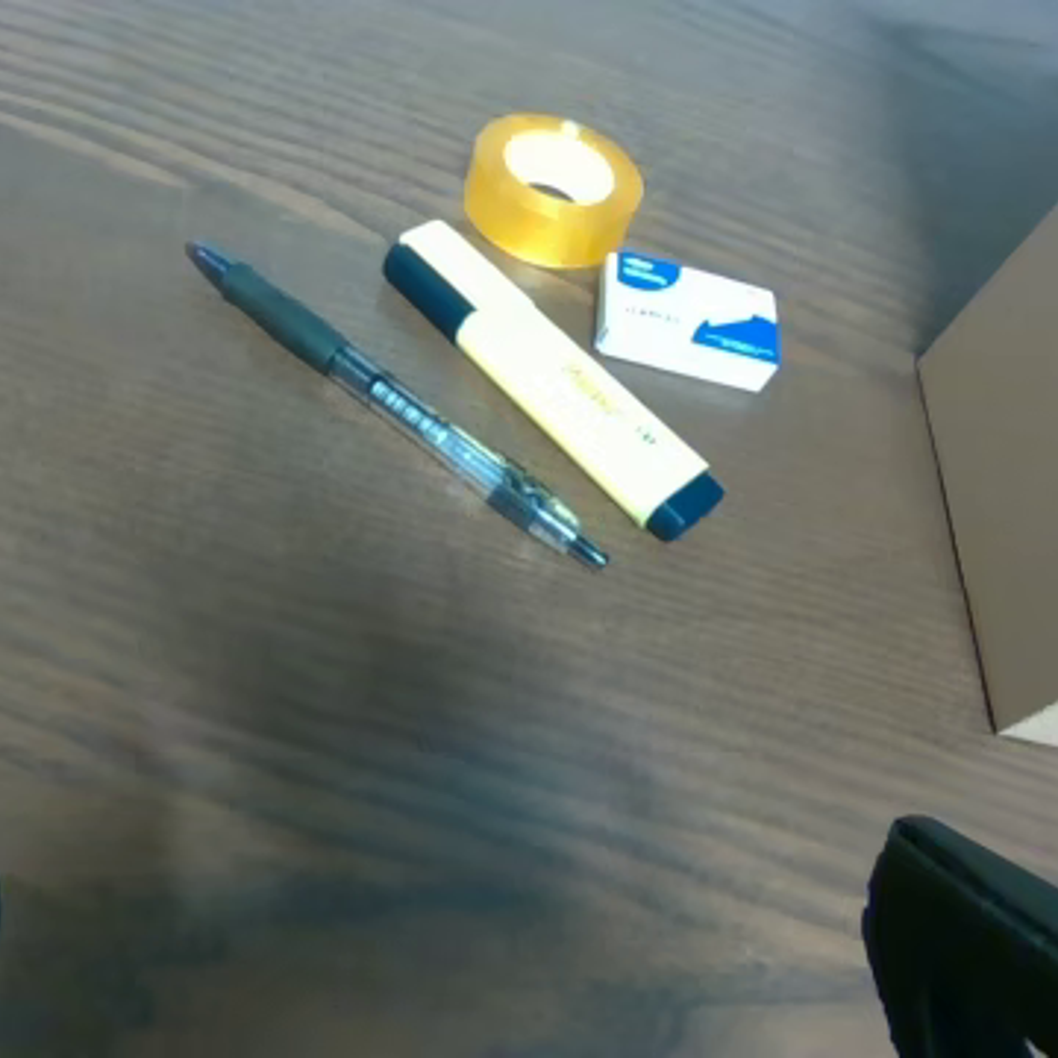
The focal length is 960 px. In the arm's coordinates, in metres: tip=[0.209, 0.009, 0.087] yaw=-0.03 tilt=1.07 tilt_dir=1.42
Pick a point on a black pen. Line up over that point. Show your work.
Black pen: at (304, 333)
Going straight down, the gripper lands at: (305, 1011)
Offset right in the picture ~ -0.014 m
Offset up in the picture ~ 0.162 m
Picture right, in the arm's axes = (cos(yaw), sin(yaw)) = (cos(-0.03), sin(-0.03)) = (1.000, -0.030)
Picture up, in the arm's axes = (-sin(yaw), cos(yaw)) = (0.030, 1.000)
Move = offset right * picture right + offset up * picture up = -0.014 * (1.000, -0.030) + 0.162 * (0.030, 1.000) = (-0.009, 0.162) m
Goal = tip + move = (0.209, 0.009) + (-0.009, 0.162) = (0.200, 0.171) m
Length of the move = sqrt((-0.009)**2 + 0.162**2) = 0.162 m
Lined up to begin with (within 0.02 m)? 0.162 >= 0.02, so no
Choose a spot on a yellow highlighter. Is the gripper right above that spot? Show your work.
Yellow highlighter: at (577, 401)
Going straight down, the gripper lands at: (305, 1011)
Offset right in the picture ~ 0.060 m
Offset up in the picture ~ 0.147 m
Picture right, in the arm's axes = (cos(yaw), sin(yaw)) = (cos(-0.03), sin(-0.03)) = (1.000, -0.030)
Picture up, in the arm's axes = (-sin(yaw), cos(yaw)) = (0.030, 1.000)
Move = offset right * picture right + offset up * picture up = 0.060 * (1.000, -0.030) + 0.147 * (0.030, 1.000) = (0.064, 0.145) m
Goal = tip + move = (0.209, 0.009) + (0.064, 0.145) = (0.273, 0.154) m
Length of the move = sqrt(0.064**2 + 0.145**2) = 0.158 m
Lined up (within 0.02 m)? 0.158 >= 0.02, so no
